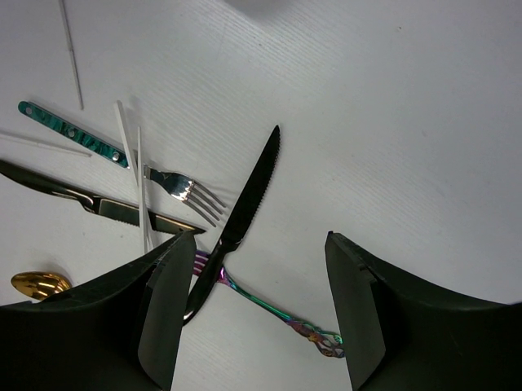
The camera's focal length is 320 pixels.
Q: How far sideways must you move the gripper to be aligned with the black knife @ [249, 191]? Report lengths in centimetres. Digits only. Count left as positive.
A: +1
Q: How far ahead of the fingertips is the black knife @ [249, 191], measured along the gripper's pointing direction? Report lengths in centimetres. Digits only.
A: 11
